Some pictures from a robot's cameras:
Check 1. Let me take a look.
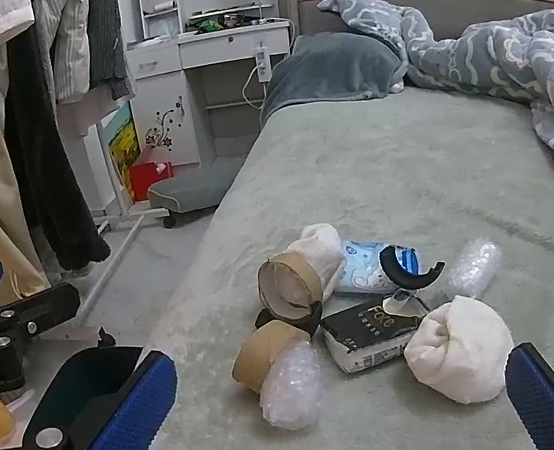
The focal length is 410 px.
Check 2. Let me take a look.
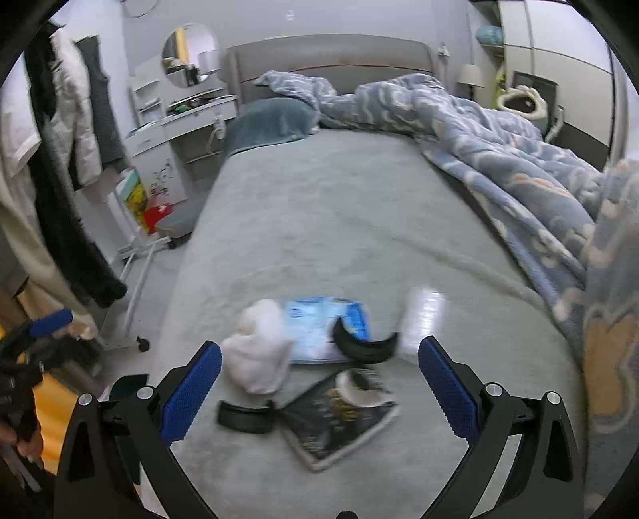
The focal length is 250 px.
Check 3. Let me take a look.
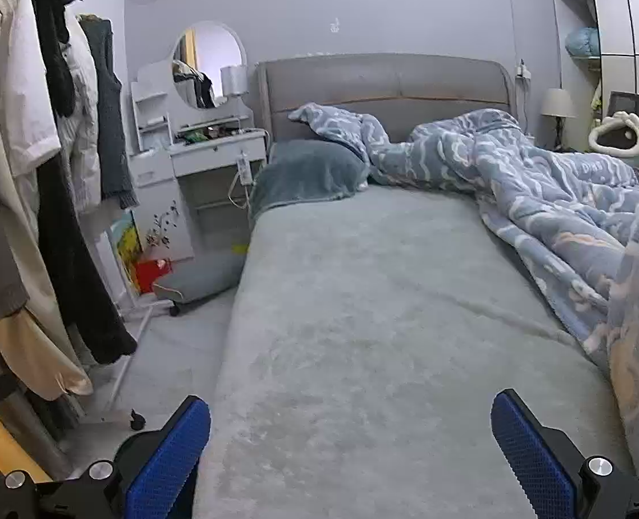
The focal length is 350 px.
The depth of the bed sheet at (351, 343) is 16.9 inches.
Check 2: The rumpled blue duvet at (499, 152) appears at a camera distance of 12.8 inches.
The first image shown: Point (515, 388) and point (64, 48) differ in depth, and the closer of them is point (515, 388).
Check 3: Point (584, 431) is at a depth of 9.0 inches.
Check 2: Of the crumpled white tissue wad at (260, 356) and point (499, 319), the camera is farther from point (499, 319).
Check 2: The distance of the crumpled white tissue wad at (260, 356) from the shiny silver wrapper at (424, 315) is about 5.0 inches.
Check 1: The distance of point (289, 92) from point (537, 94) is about 26.3 inches.
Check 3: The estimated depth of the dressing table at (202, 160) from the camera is 65.3 inches.
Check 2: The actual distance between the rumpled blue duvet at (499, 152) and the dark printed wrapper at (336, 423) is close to 19.4 inches.
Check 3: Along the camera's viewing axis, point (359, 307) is 19.7 inches out.
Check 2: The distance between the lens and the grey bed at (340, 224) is 13.6 inches.
